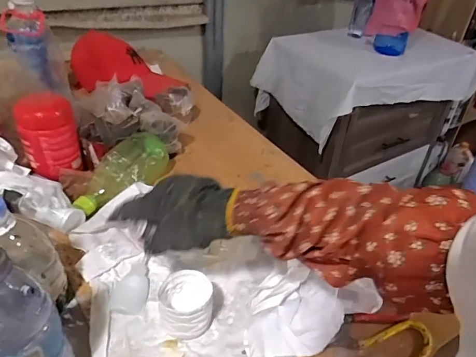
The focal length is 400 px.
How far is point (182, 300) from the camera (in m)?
0.460
